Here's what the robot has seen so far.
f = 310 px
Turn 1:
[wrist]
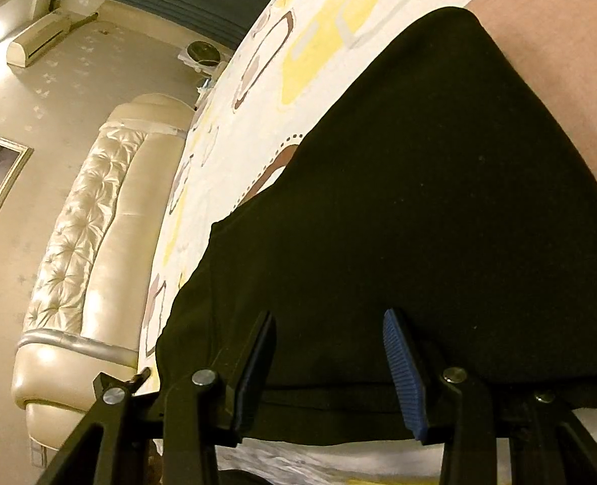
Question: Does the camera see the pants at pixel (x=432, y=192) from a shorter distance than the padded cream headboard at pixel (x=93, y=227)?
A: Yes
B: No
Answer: A

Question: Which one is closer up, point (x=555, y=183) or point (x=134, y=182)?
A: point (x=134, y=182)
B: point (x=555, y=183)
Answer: B

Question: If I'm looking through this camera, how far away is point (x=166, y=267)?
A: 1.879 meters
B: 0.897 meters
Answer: B

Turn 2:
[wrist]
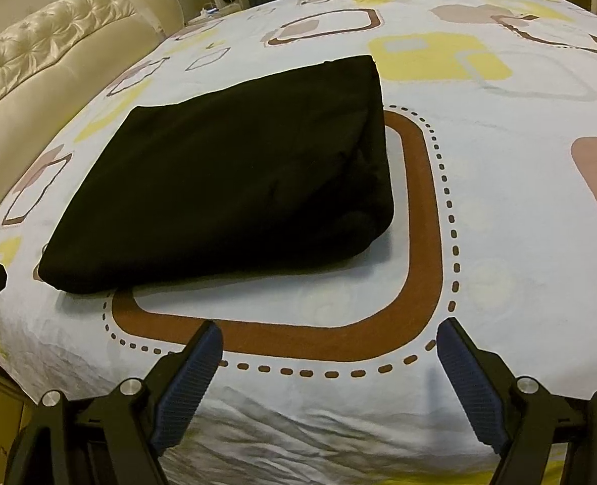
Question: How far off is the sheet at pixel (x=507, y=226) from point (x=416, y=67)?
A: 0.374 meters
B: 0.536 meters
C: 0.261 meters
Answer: C

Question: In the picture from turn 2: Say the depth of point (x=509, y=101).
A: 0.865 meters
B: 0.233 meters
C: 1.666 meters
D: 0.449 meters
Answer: B

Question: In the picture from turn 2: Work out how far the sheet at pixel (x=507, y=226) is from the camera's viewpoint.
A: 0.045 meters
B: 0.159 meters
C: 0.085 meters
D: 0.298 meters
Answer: B

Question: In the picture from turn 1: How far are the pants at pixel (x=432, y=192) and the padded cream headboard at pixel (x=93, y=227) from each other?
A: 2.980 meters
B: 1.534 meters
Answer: B

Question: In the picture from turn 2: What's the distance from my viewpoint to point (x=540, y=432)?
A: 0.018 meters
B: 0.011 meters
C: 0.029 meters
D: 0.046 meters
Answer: D

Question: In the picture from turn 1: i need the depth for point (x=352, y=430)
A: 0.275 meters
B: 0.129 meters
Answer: B

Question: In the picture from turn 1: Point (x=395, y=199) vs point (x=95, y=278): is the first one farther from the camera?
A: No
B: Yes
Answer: A

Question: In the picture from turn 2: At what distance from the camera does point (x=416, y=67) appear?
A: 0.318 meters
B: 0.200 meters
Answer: A

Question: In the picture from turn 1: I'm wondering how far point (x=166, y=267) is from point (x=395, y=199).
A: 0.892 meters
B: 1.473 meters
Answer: A

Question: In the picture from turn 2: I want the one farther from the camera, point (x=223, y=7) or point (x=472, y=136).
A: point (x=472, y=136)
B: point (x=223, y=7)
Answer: B

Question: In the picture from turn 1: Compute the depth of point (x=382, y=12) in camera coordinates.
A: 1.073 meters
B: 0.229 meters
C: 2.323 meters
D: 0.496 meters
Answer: B

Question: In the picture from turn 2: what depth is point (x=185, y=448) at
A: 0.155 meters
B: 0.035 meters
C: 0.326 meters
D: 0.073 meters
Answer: A

